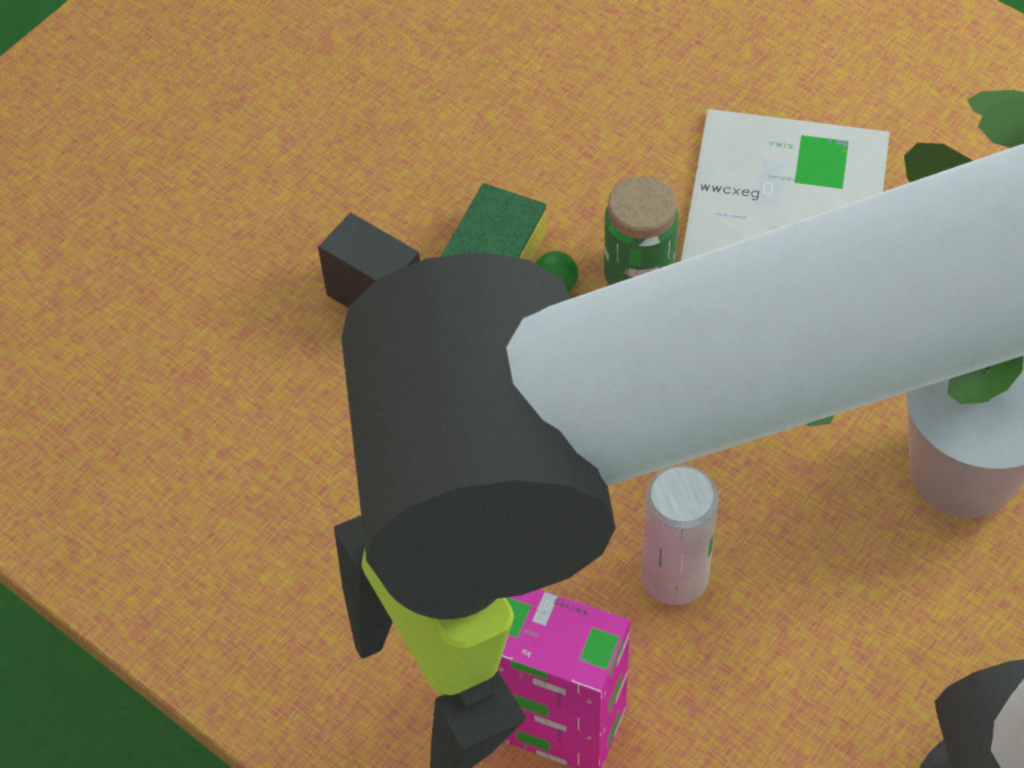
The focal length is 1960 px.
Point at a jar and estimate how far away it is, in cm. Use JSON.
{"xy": [639, 228], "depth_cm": 159.6}
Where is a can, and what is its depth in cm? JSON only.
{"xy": [678, 534], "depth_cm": 142.3}
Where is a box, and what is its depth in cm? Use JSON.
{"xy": [566, 677], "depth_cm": 132.8}
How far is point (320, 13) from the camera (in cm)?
187.1
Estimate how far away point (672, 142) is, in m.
1.774
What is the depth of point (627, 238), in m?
1.611
